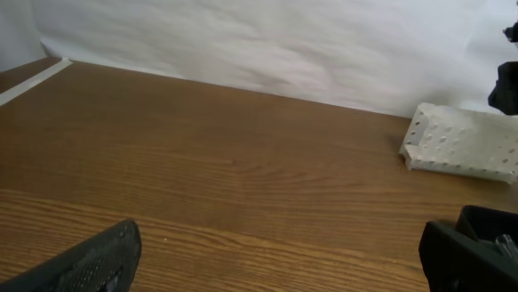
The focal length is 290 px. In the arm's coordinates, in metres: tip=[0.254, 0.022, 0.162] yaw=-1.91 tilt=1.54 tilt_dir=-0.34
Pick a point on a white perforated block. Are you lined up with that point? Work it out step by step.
White perforated block: pixel (463, 141)
Going straight down, the gripper lands: below the picture
Gap right in the picture: about 0.283 m
Gap up in the picture: about 0.331 m
Picture right, in the arm's axes = (cos(yaw), sin(yaw)) = (cos(-1.91), sin(-1.91)) = (-0.333, -0.943)
Picture up, in the arm's axes = (-sin(yaw), cos(yaw)) = (0.943, -0.333)
Move = gap right * picture right + gap up * picture up = 0.283 * (-0.333, -0.943) + 0.331 * (0.943, -0.333) = (0.218, -0.377) m
Target = tip + move = (0.254, 0.022) + (0.218, -0.377) = (0.472, -0.355) m
Distance to move = sqrt(0.218^2 + (-0.377)^2) = 0.435 m
Lined up (within 0.02 m)? 0.435 >= 0.02, so no
